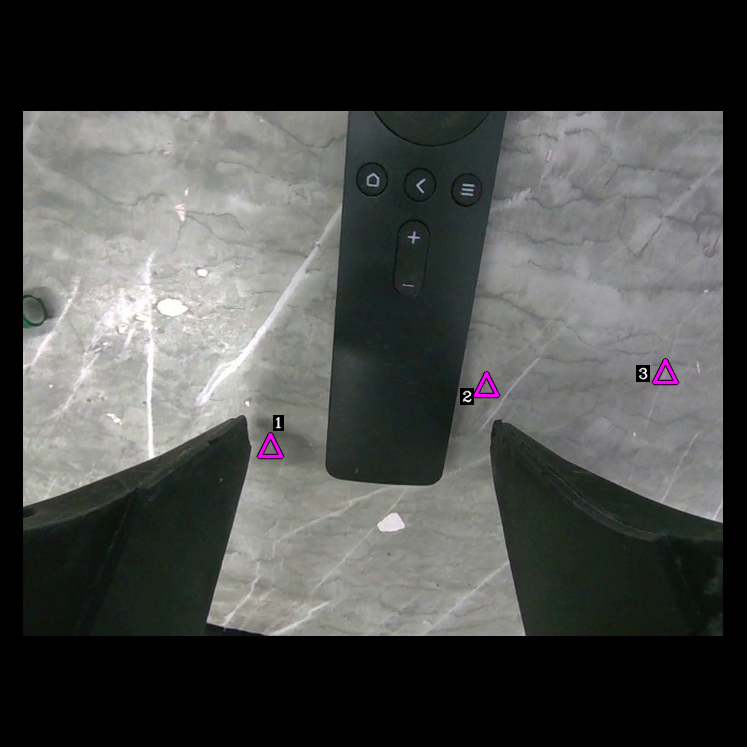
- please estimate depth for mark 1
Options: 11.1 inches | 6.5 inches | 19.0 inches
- 6.5 inches
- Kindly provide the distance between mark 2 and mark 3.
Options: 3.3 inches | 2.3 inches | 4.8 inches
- 2.3 inches
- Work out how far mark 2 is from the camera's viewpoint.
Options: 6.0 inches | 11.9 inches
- 6.0 inches
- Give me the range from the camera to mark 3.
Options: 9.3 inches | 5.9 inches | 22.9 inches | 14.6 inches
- 5.9 inches
